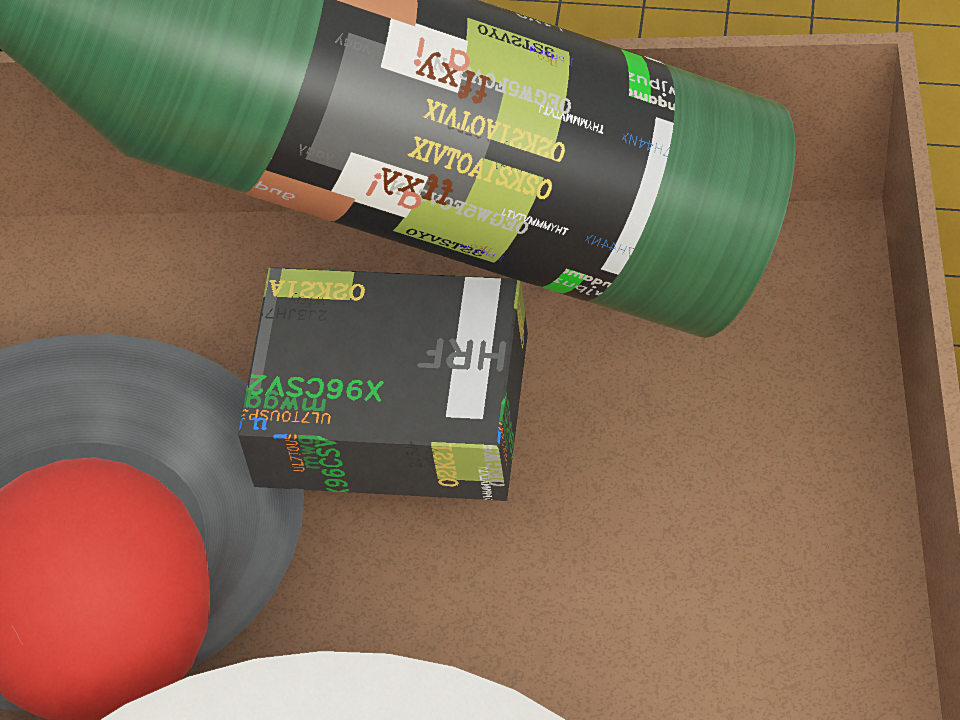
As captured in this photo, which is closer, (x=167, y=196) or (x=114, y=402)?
(x=114, y=402)

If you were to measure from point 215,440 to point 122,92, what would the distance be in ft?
0.461

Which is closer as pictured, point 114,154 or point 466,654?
point 466,654

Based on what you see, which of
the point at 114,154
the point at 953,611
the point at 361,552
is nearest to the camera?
the point at 953,611

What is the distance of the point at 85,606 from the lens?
2.566 ft

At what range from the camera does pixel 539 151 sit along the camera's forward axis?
834 mm

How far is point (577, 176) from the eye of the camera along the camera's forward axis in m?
0.838

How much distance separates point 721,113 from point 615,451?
0.396 ft

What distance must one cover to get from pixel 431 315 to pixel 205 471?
0.299ft

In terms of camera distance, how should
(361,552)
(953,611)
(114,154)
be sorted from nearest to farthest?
(953,611)
(361,552)
(114,154)

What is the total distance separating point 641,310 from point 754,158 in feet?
0.190

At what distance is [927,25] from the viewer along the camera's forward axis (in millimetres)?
1044

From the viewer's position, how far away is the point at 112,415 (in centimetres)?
92.2

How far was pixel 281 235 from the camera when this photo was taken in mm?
983

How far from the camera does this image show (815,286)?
959mm

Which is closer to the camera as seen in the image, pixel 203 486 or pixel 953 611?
pixel 953 611

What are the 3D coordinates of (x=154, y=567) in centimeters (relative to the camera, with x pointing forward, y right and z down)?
(79.1, -8.9, 5.7)

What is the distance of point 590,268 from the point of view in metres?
0.855

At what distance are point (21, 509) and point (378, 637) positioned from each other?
0.130 m

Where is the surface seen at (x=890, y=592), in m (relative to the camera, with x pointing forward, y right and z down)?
(0.876, 0.124, 0.070)

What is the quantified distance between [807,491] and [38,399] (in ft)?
0.805

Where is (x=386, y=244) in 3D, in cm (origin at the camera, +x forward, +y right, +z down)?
(97.9, -3.2, -3.9)

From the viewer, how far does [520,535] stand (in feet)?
2.939
